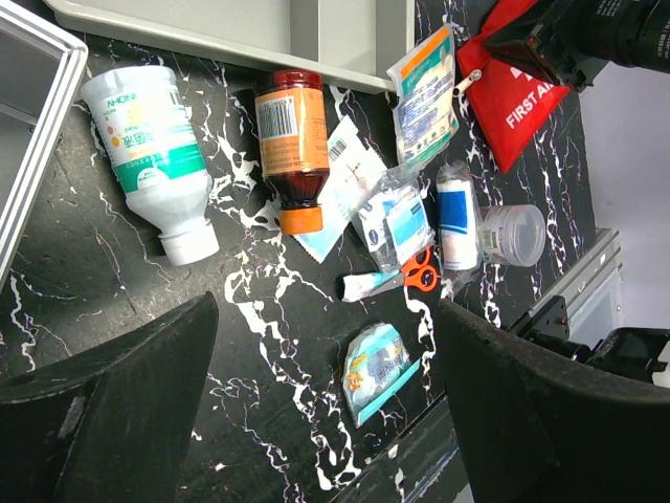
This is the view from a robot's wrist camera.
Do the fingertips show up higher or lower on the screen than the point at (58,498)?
higher
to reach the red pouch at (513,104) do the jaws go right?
yep
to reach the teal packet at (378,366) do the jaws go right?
yep
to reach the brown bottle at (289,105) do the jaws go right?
nope
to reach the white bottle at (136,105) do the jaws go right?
nope
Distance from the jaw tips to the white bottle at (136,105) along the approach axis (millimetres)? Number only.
96
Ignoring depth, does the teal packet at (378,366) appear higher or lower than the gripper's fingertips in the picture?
lower
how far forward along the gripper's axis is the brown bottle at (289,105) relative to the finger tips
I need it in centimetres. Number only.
14.1
